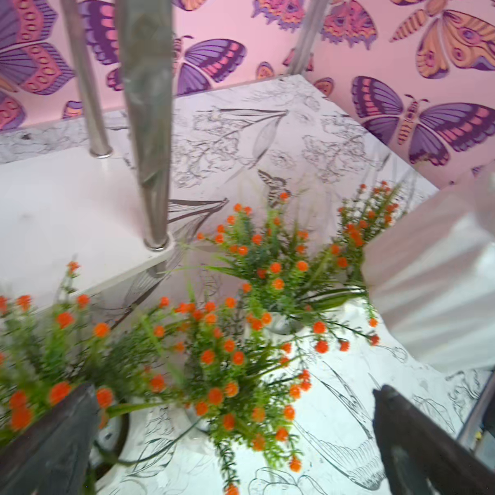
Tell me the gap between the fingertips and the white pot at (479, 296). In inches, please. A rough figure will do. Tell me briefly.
The straight-line distance between the gripper tips and the white pot at (479, 296) is 5 inches.
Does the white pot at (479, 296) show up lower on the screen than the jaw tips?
No.
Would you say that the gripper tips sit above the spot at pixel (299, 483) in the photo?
Yes.
